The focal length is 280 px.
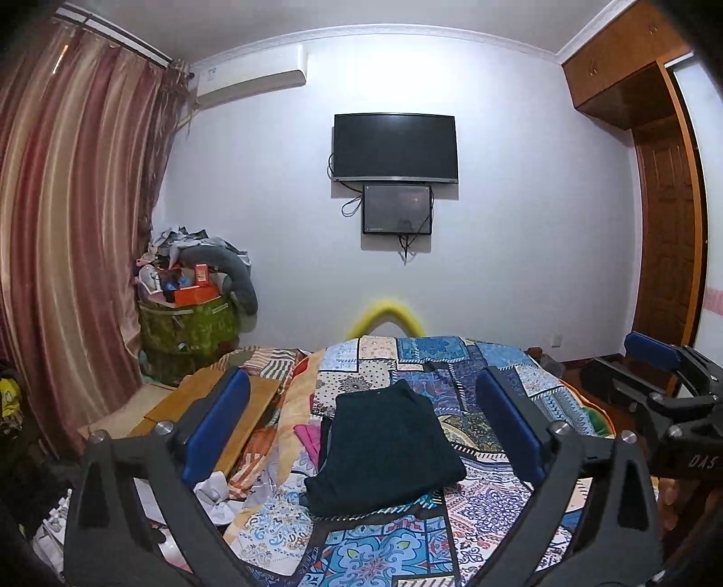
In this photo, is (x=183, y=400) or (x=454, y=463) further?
(x=183, y=400)

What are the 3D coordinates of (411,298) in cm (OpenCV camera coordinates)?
(30.4, 3.8, 168.7)

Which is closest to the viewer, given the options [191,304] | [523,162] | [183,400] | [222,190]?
[183,400]

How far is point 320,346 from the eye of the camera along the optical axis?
5.879ft

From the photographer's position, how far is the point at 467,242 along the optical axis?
5.219 feet

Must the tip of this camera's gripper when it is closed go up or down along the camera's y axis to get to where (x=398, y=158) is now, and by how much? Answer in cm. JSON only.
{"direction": "up", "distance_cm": 80.3}

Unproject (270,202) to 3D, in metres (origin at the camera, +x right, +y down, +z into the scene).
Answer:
(-0.576, -0.565, 1.623)

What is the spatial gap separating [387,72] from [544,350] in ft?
7.333

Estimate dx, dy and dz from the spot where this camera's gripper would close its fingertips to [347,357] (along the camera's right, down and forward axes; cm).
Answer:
(-4.8, 18.4, 77.7)

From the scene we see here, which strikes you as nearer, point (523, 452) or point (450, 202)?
point (523, 452)

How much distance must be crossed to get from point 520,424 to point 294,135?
1.848 m

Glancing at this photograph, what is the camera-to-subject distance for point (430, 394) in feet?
2.490

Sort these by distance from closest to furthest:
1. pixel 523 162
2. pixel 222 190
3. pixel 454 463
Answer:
pixel 454 463
pixel 523 162
pixel 222 190

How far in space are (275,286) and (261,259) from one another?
0.197 meters

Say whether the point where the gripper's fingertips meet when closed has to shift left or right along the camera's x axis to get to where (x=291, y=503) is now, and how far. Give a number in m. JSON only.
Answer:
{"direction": "left", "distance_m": 0.125}

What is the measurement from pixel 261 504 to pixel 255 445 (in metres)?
0.238

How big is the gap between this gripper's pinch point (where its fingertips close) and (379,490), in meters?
0.344

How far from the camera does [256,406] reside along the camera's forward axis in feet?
2.364

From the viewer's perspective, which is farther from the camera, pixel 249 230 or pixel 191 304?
pixel 249 230

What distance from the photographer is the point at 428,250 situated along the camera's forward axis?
1618 millimetres

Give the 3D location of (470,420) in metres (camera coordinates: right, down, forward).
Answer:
(0.254, 0.299, 0.564)

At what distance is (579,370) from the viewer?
164.4 centimetres

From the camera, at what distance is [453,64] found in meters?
1.333

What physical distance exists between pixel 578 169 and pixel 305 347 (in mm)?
2341

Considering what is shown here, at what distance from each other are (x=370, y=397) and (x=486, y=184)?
1483mm

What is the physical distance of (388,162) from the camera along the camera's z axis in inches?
57.73

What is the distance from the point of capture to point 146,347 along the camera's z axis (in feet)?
4.376
